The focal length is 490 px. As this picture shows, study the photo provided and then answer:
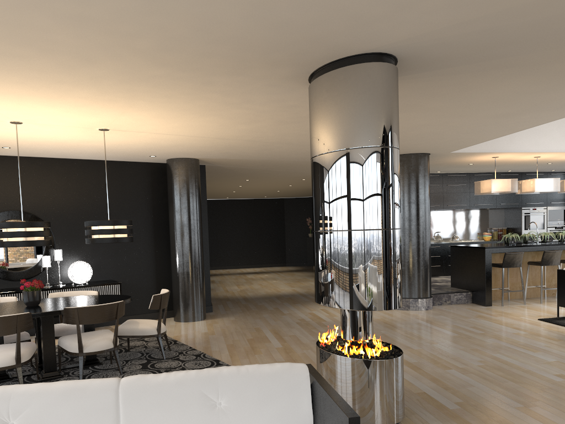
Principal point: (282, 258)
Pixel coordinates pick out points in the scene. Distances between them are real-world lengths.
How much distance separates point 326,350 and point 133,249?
5.32 metres

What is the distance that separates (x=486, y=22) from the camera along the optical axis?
2998 millimetres

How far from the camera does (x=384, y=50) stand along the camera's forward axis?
3.41 m

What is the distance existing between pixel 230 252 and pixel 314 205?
15356 mm

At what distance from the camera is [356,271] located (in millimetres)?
3584

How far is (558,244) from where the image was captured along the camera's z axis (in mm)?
8945

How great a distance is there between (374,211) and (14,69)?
9.25 feet

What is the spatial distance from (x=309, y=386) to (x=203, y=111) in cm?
338

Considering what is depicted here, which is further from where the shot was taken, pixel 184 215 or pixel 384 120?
pixel 184 215

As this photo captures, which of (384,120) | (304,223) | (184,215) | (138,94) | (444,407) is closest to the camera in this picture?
(384,120)

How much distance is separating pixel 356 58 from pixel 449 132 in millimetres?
3568

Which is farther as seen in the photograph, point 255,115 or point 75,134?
point 75,134

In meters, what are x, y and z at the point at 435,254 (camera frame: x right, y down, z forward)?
(3.73, -0.11, 11.87)

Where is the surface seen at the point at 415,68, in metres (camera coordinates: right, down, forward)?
(1.05, -1.49, 3.82)

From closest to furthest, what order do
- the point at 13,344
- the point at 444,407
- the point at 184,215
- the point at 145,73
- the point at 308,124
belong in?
the point at 145,73 → the point at 444,407 → the point at 13,344 → the point at 308,124 → the point at 184,215

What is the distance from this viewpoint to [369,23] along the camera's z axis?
2946 millimetres

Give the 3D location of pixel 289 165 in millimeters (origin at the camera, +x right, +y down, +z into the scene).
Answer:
(144, -1809, 9444)

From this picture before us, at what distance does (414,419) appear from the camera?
150 inches

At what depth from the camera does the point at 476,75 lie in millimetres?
4076

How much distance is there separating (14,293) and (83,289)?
91 cm

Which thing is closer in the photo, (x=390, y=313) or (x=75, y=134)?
(x=75, y=134)

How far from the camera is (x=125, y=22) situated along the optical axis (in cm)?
283

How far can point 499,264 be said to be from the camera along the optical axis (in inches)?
350
